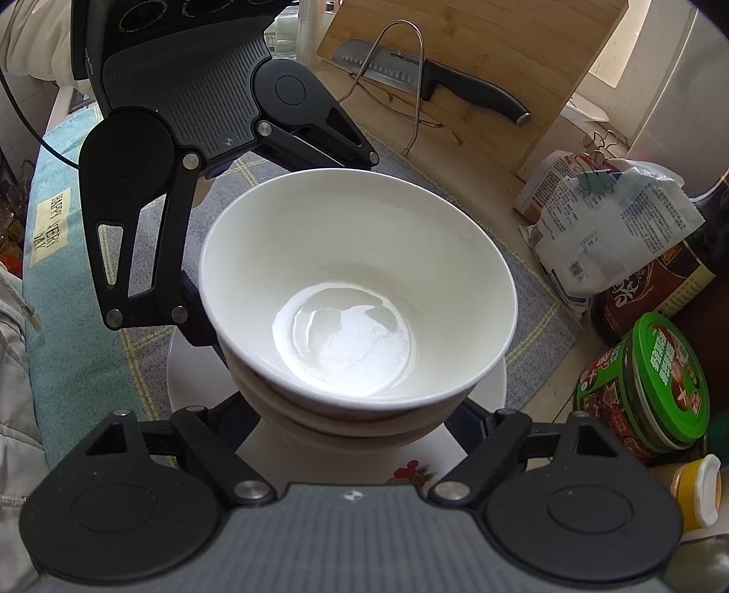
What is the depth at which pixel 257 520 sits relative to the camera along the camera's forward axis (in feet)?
0.151

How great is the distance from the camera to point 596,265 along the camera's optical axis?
0.221 metres

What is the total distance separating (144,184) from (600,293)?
1.111 feet

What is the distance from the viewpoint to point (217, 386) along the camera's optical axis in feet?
0.537

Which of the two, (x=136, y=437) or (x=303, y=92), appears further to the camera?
(x=303, y=92)

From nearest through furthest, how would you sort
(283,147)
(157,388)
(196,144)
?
1. (196,144)
2. (283,147)
3. (157,388)

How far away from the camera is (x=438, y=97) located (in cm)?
29.6

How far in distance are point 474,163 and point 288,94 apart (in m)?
0.296

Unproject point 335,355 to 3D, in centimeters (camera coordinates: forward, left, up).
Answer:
(12.6, 0.7, -1.6)

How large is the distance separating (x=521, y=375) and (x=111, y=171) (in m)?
0.267

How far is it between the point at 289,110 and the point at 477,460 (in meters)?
0.160

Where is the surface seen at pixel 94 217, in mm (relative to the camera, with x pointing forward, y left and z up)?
(95, 96, 35)

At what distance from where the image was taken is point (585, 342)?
24.5 centimetres

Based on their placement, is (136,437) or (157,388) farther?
(157,388)

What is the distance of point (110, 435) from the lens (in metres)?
0.069

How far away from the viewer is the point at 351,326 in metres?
0.135

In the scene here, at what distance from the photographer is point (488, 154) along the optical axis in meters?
0.286

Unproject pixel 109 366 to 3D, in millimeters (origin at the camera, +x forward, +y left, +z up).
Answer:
(186, 168, -37)

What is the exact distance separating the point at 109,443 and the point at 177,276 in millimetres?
70

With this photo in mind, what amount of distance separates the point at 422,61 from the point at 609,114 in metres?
0.266

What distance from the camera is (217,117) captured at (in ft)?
0.392

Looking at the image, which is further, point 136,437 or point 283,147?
point 283,147

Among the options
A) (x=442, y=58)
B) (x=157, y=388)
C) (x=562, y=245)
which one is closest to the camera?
(x=157, y=388)
